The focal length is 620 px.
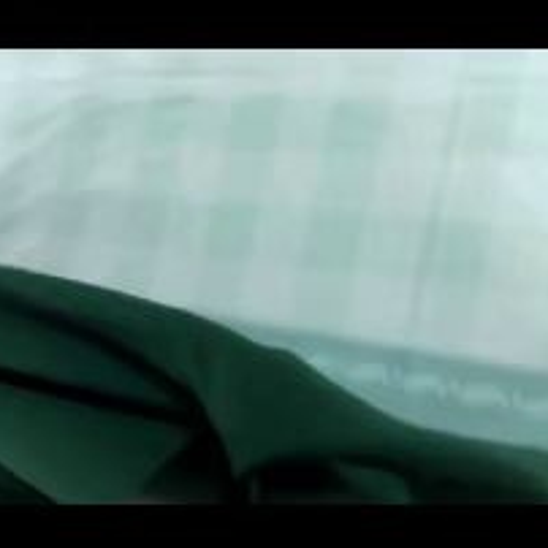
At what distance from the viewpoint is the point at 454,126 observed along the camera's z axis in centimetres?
40.2

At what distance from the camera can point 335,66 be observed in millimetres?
443

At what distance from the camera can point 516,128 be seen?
38.4 centimetres

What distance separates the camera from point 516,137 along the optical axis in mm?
382

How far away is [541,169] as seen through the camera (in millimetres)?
372

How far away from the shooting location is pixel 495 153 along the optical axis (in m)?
0.386

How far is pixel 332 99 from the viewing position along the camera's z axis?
439 mm

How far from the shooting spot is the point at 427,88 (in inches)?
16.38
